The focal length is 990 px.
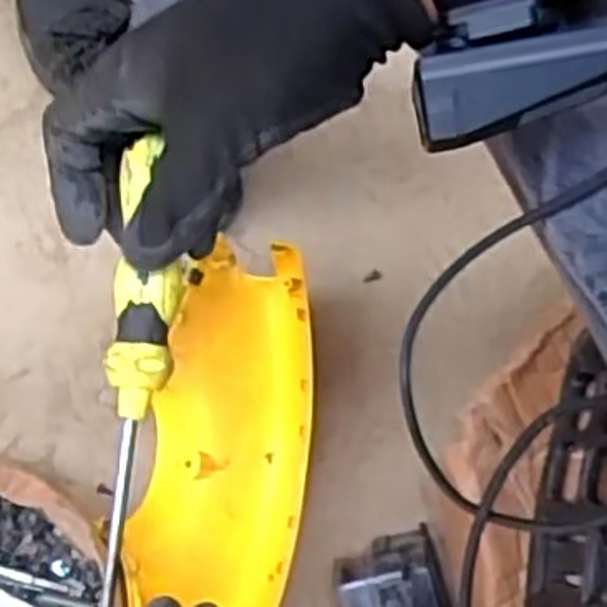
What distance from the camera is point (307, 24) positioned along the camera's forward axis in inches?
13.19

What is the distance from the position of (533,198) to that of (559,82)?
8.4cm

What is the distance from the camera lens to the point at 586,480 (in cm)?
56.6

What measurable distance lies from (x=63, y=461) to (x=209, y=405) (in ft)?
0.42

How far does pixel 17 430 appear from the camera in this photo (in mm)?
780

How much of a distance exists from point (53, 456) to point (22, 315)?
12.1cm

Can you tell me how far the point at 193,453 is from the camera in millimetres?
760

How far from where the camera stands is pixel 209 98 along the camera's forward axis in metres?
0.34

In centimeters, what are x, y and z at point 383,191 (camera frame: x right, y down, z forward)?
(6.7, -9.3, 84.2)

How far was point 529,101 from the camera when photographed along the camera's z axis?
1.179 feet

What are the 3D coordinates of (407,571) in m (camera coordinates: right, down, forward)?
(0.074, 0.193, 0.714)

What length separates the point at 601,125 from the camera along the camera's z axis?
1.334 feet

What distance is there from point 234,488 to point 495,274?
0.882ft

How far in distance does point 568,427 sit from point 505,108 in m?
0.29

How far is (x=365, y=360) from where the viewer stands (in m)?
0.81

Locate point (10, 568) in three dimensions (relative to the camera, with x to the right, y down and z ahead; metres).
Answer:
(-0.226, 0.204, 0.745)

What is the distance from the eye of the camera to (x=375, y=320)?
81.6 cm
